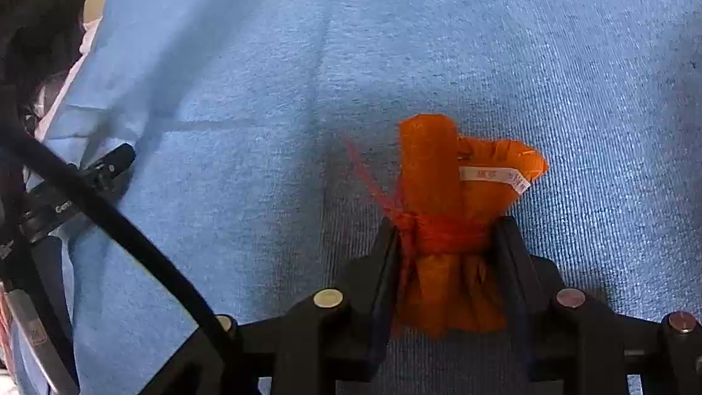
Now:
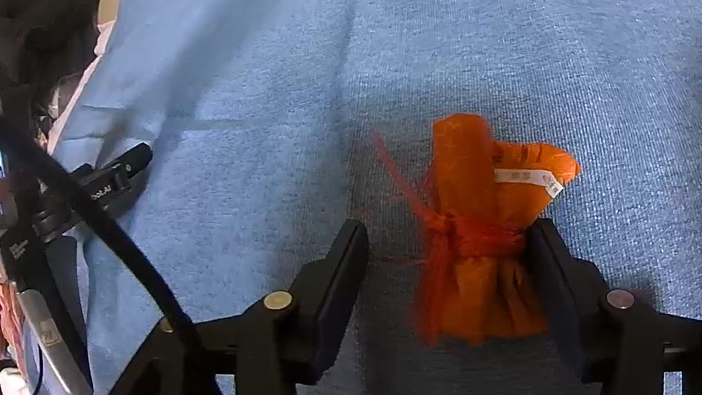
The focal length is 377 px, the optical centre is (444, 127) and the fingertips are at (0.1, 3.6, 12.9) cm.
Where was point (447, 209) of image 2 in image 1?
[411, 207]
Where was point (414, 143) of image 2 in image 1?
[385, 146]
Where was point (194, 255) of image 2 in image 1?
[175, 253]
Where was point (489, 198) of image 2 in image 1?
[454, 197]
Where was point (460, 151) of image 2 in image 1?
[423, 151]
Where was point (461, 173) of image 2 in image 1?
[424, 173]
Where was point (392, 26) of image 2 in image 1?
[367, 30]
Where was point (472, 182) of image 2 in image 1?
[436, 181]
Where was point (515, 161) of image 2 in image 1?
[483, 159]
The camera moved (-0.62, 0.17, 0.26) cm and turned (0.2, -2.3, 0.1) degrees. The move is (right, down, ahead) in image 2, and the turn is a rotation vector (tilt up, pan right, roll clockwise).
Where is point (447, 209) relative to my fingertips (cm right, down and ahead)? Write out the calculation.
In image 1: (411, 207)
Lens distortion: small
With the camera's turn undone = (411, 207) rotated by (-0.2, 2.3, -0.1) degrees = (426, 208)
Shift in x = 426 − 447 = -21 px
Pixels from centre = 426 − 444 = -18 px
Depth = (focal length × move right − pixels from centre × move ahead) / shift = (377 × (-0.62) − (-18) × 0.26) / (-21) = (-233.74 − (-4.68)) / (-21) = -229.06 / (-21) = 10.9 cm
Right of the camera = (x − centre x) × depth / focal length = (447 − 444) × 10.9 / 377 = 0.1 cm
Down from the camera = (y − centre y) × depth / focal length = (209 − 127) × 10.9 / 377 = 2.4 cm
Offset = (right, down, depth) − fingertips = (0.1, 2.4, 10.9) − (0.1, 3.6, 12.9) = (0.0, -1.2, -2.0) cm
Between the fingers? maybe
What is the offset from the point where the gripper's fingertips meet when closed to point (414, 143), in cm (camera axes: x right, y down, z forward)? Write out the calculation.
In image 1: (385, 146)
Lens distortion: small
With the camera's turn undone = (385, 146) rotated by (-0.2, 2.3, -0.1) degrees = (400, 147)
Shift in x = 400 − 414 = -14 px
Pixels from centre = 400 − 444 = -44 px
Depth = (focal length × move right − pixels from centre × move ahead) / shift = (377 × (-0.62) − (-44) × 0.26) / (-14) = (-233.74 − (-11.44)) / (-14) = -222.3 / (-14) = 15.9 cm
Right of the camera = (x − centre x) × depth / focal length = (414 − 444) × 15.9 / 377 = -1.3 cm
Down from the camera = (y − centre y) × depth / focal length = (143 − 127) × 15.9 / 377 = 0.7 cm
Offset = (right, down, depth) − fingertips = (-1.3, 0.7, 15.9) − (0.1, 3.6, 12.9) = (-1.4, -2.9, 3.0) cm
Between the fingers? no
